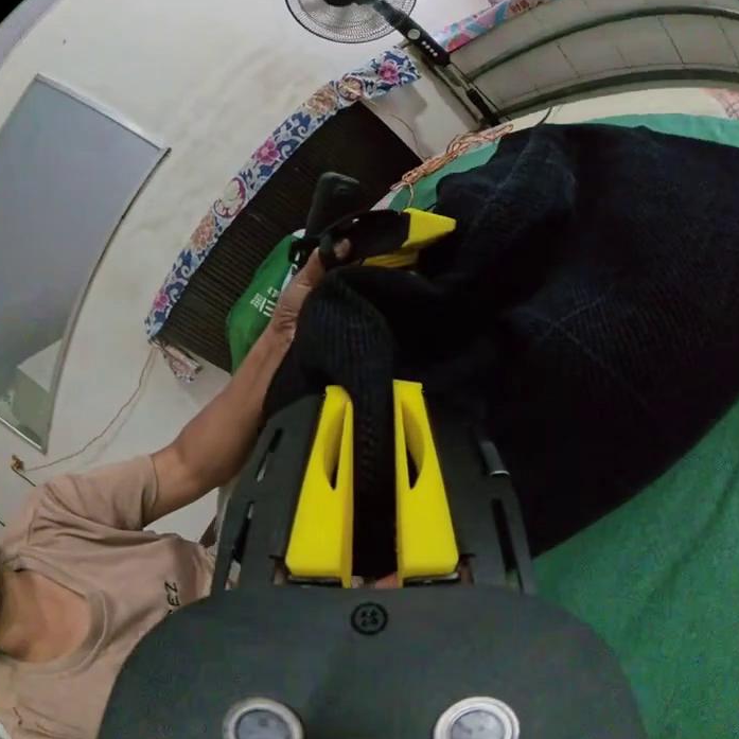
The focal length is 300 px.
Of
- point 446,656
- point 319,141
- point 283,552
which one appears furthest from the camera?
point 319,141

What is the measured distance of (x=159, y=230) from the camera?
1.125 meters

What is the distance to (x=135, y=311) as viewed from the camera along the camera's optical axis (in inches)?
48.31

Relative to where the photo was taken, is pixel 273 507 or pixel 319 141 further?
pixel 319 141

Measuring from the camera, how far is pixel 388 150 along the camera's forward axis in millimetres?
1166

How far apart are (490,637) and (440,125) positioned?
1.869 meters

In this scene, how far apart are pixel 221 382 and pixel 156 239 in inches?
30.98

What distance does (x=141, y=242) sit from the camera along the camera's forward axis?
1.117 metres

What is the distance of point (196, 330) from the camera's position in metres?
1.271

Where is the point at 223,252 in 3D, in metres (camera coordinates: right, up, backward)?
(-0.639, 0.515, -1.172)

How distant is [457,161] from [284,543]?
987 millimetres

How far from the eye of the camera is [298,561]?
57 millimetres

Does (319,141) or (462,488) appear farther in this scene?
(319,141)

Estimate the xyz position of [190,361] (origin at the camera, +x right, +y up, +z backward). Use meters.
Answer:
(-0.866, 0.053, -1.301)

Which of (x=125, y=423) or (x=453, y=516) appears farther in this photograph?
(x=125, y=423)

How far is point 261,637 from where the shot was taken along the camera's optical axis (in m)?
0.038

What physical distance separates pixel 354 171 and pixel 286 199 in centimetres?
32.3

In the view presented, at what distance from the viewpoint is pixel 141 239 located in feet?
3.644

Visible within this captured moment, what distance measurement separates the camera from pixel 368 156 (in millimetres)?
1157

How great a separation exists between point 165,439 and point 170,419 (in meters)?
0.144

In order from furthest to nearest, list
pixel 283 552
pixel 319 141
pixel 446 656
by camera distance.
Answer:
pixel 319 141 > pixel 283 552 > pixel 446 656

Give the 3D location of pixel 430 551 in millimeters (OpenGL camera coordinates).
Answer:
(14, -41, -59)

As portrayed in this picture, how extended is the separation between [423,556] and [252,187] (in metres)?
1.406
